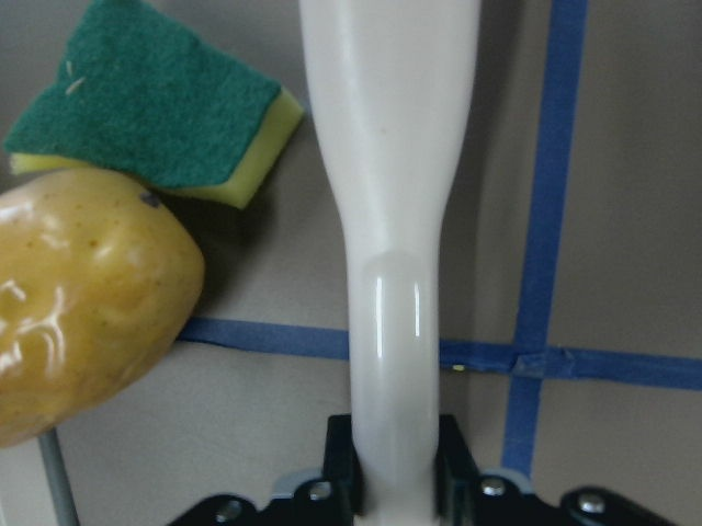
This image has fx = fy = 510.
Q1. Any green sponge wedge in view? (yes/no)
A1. yes

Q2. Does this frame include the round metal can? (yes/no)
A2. no

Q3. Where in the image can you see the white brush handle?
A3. 392,164

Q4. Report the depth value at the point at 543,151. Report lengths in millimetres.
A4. 152 millimeters

